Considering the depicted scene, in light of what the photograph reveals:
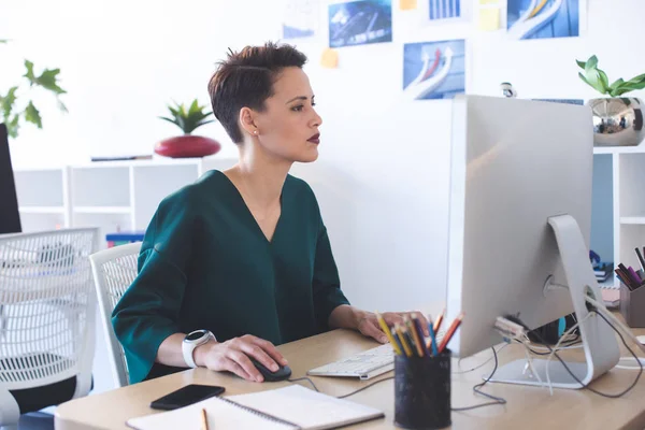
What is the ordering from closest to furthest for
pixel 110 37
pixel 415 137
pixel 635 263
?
1. pixel 635 263
2. pixel 415 137
3. pixel 110 37

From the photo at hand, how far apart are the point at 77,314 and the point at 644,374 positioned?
1635mm

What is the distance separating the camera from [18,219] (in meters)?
2.52

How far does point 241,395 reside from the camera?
1.09m

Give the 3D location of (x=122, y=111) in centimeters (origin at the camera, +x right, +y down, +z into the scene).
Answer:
(-91, -47, 356)

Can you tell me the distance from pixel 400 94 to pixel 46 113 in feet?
6.35

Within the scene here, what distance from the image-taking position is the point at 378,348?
1.39 metres

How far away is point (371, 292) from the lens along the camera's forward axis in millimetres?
2961

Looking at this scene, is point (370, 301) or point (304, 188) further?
point (370, 301)

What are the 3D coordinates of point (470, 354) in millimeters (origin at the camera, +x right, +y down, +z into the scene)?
(192, 181, 1019)

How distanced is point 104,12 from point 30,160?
0.88m

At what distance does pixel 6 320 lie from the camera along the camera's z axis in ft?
6.90

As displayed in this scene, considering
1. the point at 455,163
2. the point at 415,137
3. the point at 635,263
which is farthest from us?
the point at 415,137

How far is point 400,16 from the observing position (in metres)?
2.78

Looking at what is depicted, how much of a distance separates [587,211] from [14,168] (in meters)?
3.11

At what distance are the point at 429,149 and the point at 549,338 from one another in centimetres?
142

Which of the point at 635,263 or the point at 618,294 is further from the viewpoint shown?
the point at 635,263

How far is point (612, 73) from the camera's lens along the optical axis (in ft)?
8.00

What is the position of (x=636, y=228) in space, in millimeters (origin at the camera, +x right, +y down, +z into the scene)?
(909, 39, 2262)

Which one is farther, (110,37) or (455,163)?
(110,37)

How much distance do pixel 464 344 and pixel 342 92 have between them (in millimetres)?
2046

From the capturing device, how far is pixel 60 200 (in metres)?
3.79

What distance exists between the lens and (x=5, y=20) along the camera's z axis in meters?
3.95
